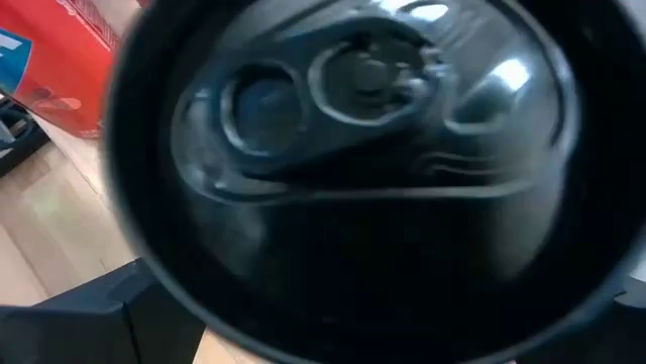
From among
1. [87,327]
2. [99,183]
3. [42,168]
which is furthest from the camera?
[42,168]

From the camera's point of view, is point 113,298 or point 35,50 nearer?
point 113,298

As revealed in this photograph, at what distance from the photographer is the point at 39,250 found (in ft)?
1.13

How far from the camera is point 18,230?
0.35 metres

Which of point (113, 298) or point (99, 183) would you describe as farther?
point (99, 183)

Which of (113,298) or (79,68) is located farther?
(79,68)

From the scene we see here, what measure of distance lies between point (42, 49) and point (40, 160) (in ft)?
1.04

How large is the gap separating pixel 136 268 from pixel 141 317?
0.54 inches

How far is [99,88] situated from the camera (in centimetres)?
17.4

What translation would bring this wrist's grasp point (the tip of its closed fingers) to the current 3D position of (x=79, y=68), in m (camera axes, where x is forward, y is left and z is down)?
(0.050, 0.129, -0.073)

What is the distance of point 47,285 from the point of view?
0.33 meters

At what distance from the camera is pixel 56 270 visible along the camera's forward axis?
1.099 ft

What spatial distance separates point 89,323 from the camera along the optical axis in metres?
0.05

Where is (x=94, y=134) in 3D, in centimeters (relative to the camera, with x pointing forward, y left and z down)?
(19.7, 13.7, -2.7)

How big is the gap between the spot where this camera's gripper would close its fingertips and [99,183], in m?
0.17

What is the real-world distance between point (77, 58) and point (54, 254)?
0.28m

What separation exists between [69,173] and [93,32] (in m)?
0.29

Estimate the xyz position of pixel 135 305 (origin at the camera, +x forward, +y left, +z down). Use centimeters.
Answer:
(5.7, 3.2, 2.2)

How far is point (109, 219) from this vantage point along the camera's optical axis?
35.2 centimetres

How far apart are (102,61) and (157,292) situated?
15.7 centimetres

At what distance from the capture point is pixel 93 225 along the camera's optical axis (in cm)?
35.0

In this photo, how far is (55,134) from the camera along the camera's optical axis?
21.2cm

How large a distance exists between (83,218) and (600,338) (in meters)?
0.43

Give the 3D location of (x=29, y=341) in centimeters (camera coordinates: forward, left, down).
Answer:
(3.8, 3.4, 1.9)

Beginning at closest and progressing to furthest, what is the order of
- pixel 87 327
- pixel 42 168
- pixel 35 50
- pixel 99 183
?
pixel 87 327
pixel 35 50
pixel 99 183
pixel 42 168

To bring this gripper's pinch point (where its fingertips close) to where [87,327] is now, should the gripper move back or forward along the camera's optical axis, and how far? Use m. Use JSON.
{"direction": "back", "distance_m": 0.063}
